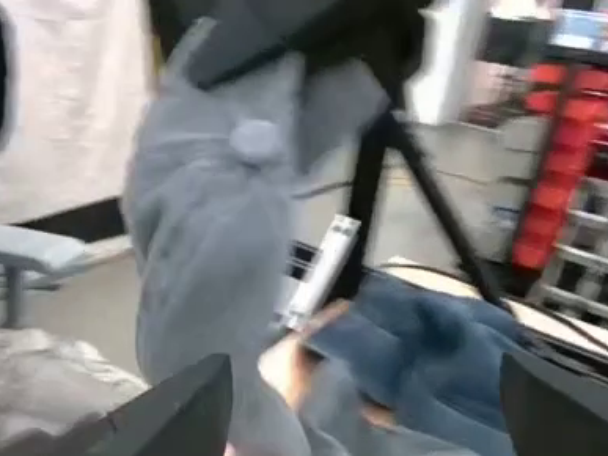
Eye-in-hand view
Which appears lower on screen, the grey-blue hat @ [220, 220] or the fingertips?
the fingertips
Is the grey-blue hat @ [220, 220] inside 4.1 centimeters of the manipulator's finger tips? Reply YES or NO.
NO
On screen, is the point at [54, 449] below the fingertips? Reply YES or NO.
YES
